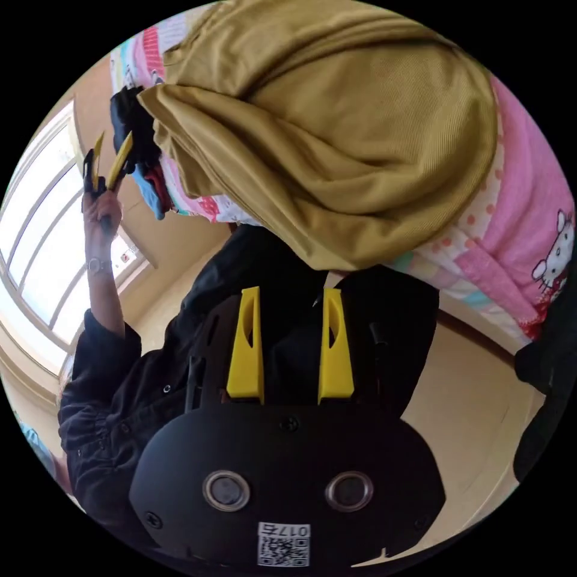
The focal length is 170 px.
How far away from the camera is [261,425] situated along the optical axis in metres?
0.04

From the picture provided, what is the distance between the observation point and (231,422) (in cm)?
4.3

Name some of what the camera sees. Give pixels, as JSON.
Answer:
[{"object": "bunched yellow long sleeve", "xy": [336, 138]}]

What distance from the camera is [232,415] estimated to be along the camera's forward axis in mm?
45
